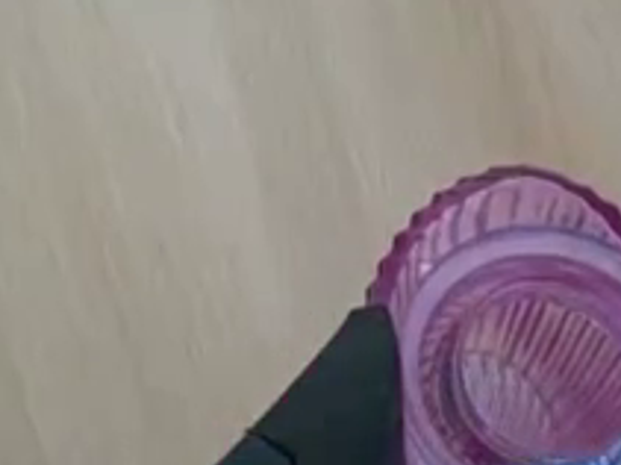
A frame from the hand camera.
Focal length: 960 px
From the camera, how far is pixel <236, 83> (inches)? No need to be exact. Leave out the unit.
9
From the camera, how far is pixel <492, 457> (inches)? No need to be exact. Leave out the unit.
4
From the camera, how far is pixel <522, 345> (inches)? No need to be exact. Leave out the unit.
4
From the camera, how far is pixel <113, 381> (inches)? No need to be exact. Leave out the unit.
7
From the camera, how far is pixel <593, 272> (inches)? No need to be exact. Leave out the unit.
4
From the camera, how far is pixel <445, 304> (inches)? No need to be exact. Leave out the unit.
4
